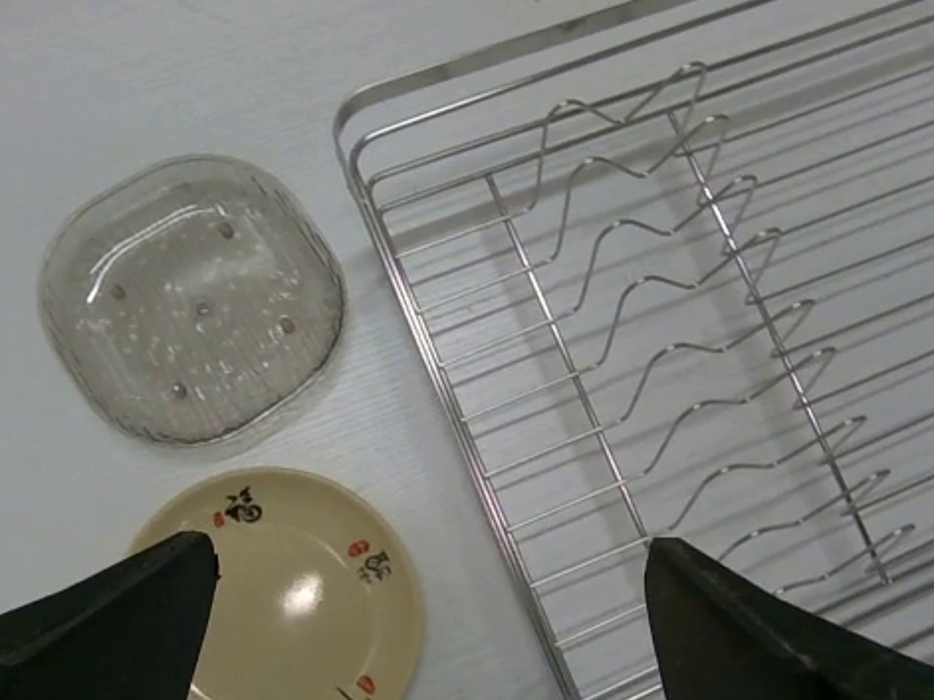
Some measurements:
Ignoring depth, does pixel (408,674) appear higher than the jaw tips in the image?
no
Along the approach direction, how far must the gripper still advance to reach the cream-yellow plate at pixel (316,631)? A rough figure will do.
10 centimeters
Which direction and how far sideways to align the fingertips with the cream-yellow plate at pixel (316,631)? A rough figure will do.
6 centimeters to the left
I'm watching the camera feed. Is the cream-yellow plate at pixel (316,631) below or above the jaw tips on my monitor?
below
